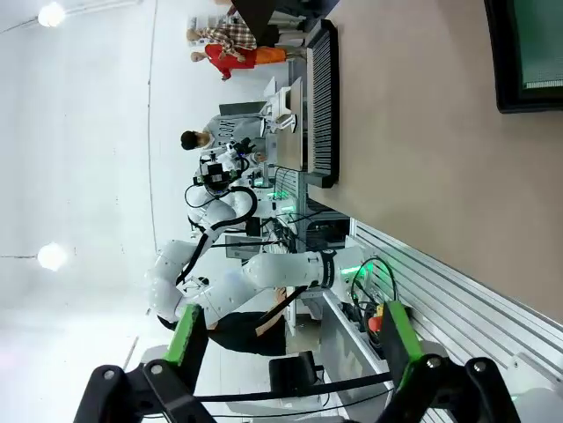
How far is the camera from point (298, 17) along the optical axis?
12.669 ft

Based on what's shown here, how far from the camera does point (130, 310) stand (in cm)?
453.7

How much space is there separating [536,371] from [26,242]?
6718 mm

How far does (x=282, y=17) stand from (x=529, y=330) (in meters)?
4.583

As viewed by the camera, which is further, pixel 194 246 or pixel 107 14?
pixel 107 14

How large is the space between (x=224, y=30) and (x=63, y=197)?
3.866 m

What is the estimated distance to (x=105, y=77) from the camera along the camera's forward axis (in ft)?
14.466

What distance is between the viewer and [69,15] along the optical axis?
12.892 ft

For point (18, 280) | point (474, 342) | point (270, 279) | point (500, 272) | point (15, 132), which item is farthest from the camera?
point (18, 280)

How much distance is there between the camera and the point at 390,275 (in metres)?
0.877

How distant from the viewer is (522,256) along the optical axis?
10.83 inches

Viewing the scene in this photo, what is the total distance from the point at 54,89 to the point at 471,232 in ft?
20.133

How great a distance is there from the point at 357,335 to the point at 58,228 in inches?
223.17

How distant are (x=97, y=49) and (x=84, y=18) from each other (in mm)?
766

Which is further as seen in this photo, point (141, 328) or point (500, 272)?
point (141, 328)

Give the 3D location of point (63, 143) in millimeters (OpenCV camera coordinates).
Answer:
(-3769, -1294, 4461)

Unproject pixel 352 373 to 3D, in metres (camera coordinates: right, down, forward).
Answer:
(0.247, 0.546, 1.015)

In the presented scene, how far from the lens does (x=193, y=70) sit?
4762mm

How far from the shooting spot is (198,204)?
1124 millimetres

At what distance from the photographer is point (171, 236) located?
532.6 cm

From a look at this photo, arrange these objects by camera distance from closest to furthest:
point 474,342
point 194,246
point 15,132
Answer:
point 474,342 → point 194,246 → point 15,132

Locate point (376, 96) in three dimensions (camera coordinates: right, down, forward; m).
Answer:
(0.193, -0.251, 0.603)

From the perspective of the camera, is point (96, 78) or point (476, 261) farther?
point (96, 78)
